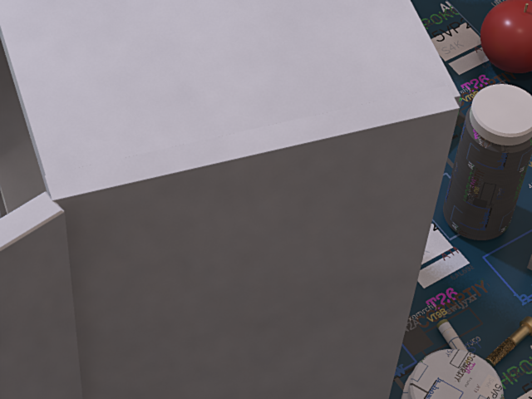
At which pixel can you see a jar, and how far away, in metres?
[490,162], 1.235 metres

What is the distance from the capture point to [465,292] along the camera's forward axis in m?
1.296

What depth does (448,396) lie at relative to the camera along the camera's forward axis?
1.099 metres

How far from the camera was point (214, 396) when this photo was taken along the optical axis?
83.2 centimetres

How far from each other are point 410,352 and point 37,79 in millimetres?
645

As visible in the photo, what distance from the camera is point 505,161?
1231 millimetres

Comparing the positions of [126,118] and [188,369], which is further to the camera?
[188,369]

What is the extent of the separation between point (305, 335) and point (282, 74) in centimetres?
17.8

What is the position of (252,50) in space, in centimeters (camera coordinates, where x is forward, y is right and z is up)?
(70.0, -0.6, 7.0)

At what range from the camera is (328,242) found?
741mm

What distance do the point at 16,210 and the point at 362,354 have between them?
280mm

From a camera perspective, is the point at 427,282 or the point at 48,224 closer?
the point at 48,224

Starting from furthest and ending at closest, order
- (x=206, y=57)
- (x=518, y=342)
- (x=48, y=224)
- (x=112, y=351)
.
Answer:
(x=518, y=342) → (x=112, y=351) → (x=206, y=57) → (x=48, y=224)

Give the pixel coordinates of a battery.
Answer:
(450, 335)

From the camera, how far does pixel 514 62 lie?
1.414m

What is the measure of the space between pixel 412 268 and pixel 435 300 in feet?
1.665

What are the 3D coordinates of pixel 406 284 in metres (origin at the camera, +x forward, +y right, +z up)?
(0.800, 0.076, -0.046)

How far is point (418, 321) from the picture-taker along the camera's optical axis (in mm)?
1276

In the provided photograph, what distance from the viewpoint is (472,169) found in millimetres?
1253
